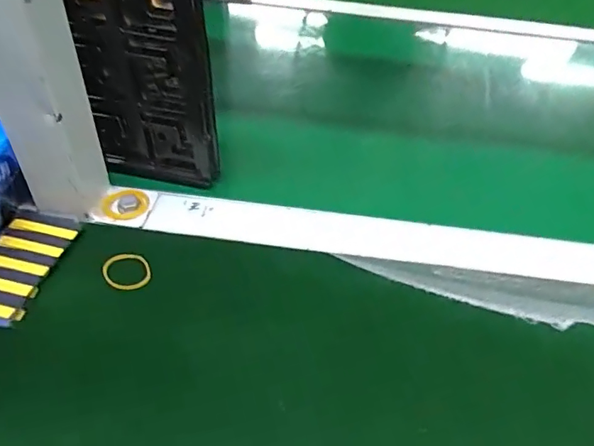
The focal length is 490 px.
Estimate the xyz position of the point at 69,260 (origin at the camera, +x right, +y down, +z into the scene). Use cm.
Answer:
(-15.4, 2.6, 33.1)

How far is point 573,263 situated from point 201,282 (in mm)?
276

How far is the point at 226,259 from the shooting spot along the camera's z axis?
13.62 inches

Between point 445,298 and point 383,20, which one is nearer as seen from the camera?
point 445,298

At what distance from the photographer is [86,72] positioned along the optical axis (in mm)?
336

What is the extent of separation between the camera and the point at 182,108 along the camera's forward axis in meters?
0.351

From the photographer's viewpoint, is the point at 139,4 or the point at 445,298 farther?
the point at 445,298

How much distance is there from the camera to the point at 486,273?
348 millimetres

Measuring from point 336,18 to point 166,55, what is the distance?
435 millimetres

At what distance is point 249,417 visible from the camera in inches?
10.48

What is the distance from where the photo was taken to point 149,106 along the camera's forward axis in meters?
0.352

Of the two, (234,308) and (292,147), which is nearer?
(234,308)

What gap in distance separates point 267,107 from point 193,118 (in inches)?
6.09

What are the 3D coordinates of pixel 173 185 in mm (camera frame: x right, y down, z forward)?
(-102, -31, 402)

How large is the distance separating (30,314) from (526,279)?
0.333 metres

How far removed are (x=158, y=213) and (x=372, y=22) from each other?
0.476m

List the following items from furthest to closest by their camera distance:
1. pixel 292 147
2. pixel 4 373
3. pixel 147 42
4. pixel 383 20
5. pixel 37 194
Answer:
pixel 383 20, pixel 292 147, pixel 37 194, pixel 147 42, pixel 4 373

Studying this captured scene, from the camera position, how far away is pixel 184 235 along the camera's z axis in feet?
1.186

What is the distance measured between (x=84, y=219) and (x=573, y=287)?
357 mm

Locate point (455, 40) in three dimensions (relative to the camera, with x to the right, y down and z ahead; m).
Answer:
(0.229, -0.262, 0.702)

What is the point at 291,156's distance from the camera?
1.605 feet

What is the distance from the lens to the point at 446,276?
0.345 m

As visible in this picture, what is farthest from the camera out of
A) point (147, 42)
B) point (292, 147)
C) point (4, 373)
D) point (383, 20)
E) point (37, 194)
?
point (383, 20)
